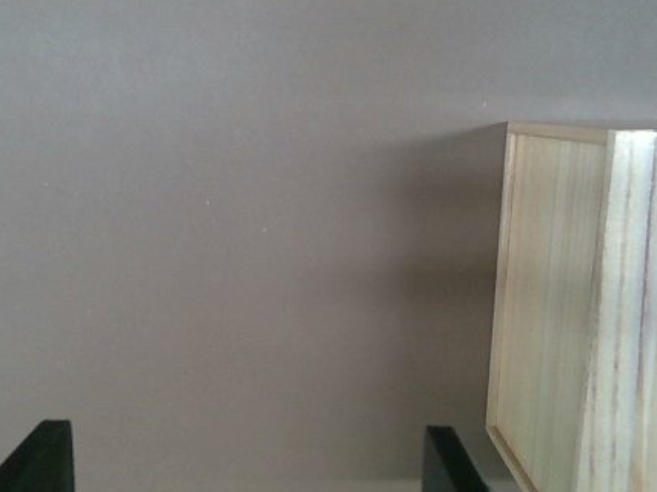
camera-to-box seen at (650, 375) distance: 0.457m.
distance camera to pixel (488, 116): 0.616m.
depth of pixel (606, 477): 0.477m.
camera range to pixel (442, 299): 0.658m.
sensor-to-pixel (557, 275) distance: 0.511m.
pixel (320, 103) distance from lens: 0.604m.
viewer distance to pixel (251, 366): 0.665m.
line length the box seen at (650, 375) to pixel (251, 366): 0.386m.
